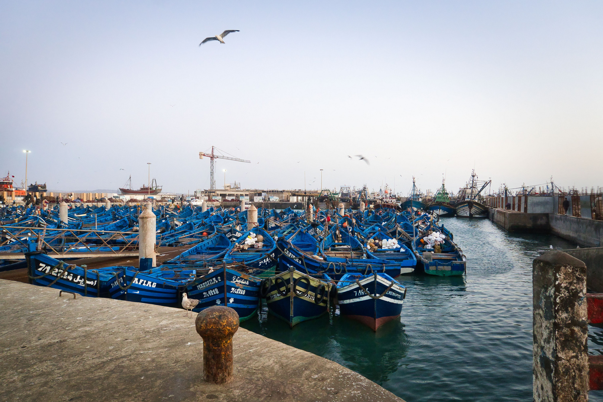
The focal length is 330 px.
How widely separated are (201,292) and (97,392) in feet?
25.5

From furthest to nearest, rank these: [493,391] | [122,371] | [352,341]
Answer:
[352,341] → [493,391] → [122,371]

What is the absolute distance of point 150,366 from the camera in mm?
4402

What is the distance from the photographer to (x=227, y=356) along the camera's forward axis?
3.94 metres

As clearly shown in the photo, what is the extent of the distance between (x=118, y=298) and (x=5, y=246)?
45.8 ft

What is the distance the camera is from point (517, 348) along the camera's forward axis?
10.3 meters

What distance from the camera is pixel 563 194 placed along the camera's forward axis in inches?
1542

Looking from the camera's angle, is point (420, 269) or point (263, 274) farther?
point (420, 269)

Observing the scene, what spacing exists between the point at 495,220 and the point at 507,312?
52.4m

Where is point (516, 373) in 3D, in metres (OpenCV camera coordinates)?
(5.89, 4.72, 8.91)

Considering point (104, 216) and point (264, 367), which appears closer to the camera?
point (264, 367)

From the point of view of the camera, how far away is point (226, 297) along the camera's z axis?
11133 mm

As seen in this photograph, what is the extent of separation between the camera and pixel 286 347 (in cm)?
529

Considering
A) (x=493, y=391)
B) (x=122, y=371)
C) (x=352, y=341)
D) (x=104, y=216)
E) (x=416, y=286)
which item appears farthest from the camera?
(x=104, y=216)

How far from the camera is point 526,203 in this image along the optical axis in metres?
43.8

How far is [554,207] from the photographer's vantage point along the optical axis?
41.0 metres

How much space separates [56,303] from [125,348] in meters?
3.57

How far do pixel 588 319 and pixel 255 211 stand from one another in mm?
25187

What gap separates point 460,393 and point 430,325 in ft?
14.3

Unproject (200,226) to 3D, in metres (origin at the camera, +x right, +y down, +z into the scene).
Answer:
(-9.32, 2.35, 30.05)

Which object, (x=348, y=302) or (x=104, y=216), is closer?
(x=348, y=302)

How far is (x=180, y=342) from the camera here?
17.1 ft

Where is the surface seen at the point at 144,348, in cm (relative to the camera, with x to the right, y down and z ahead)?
(-239, 225, 496)
